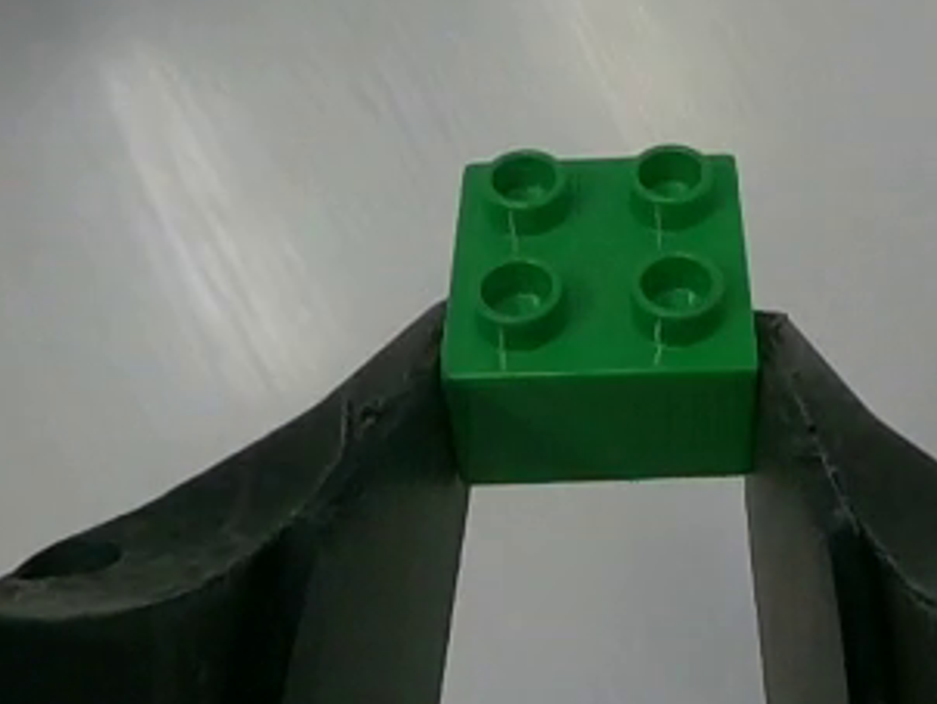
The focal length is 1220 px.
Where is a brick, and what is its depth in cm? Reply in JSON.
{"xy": [600, 320], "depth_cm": 12.7}
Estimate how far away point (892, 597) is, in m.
0.065
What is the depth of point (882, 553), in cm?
7.6
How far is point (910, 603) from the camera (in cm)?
6.2
